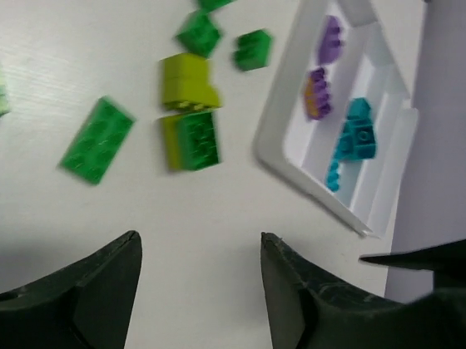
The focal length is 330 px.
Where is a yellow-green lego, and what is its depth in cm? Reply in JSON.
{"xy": [169, 122], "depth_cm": 28.8}
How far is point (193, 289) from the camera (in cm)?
35.3
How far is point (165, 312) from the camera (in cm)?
33.2
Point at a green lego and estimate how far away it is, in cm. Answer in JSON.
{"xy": [95, 147], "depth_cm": 25.2}
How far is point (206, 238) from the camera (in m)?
0.355
